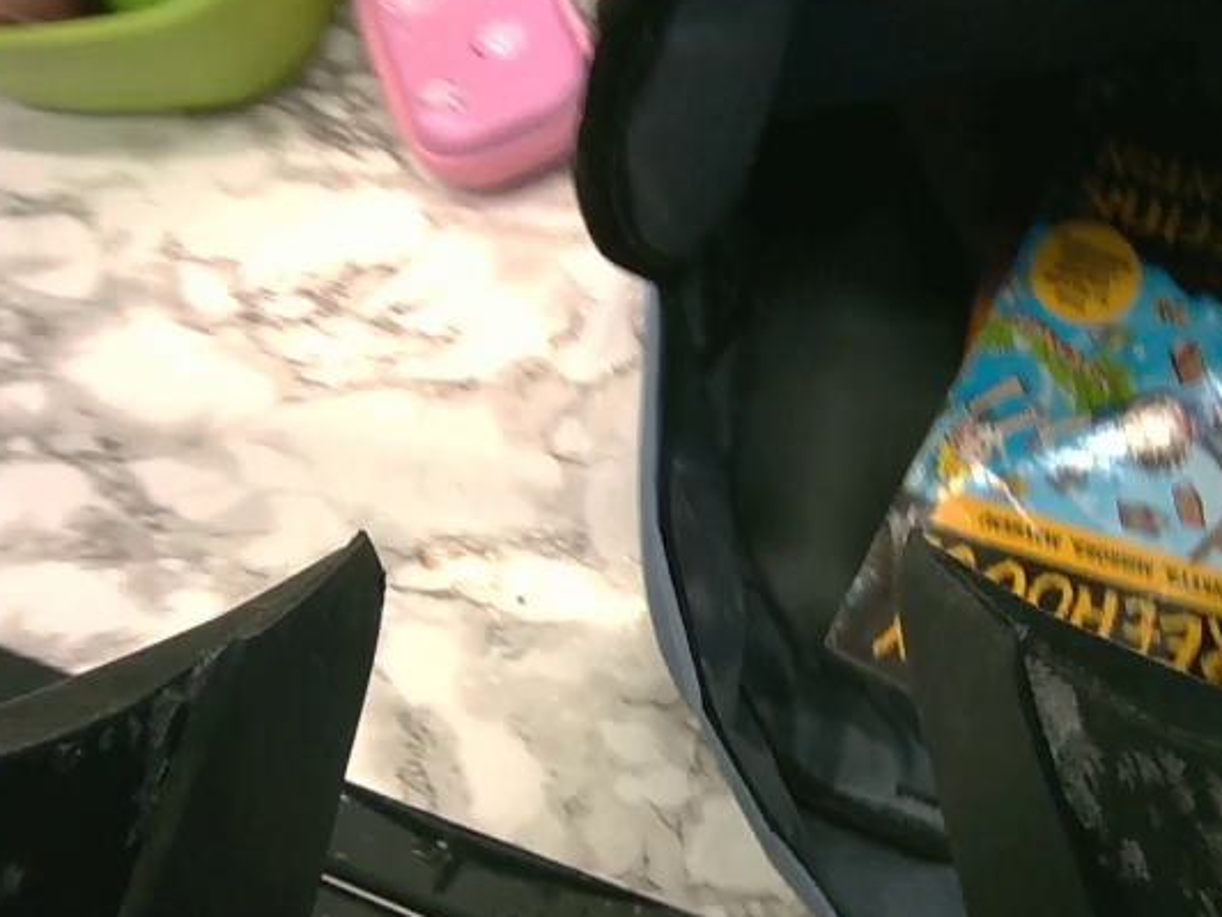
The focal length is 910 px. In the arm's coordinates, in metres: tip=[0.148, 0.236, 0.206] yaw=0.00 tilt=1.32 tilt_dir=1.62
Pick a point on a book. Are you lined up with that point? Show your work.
Book: at (1151, 447)
Spot straight below the gripper: (760, 725)
Gap right in the image ≈ 0.124 m
Gap up in the image ≈ 0.066 m
Image right, in the arm's axes = (cos(yaw), sin(yaw)) = (cos(0.00), sin(0.00)) = (1.000, 0.000)
Image up, in the arm's axes = (-sin(yaw), cos(yaw)) = (0.000, 1.000)
Move = gap right × image right + gap up × image up = 0.124 × (1.000, 0.000) + 0.066 × (0.000, 1.000) = (0.124, 0.066) m
Goal = tip + move = (0.148, 0.236) + (0.124, 0.066) = (0.272, 0.302) m
Length of the move = √(0.124² + 0.066²) = 0.140 m
Lined up (within 0.02 m)? 0.140 ≥ 0.02, so no
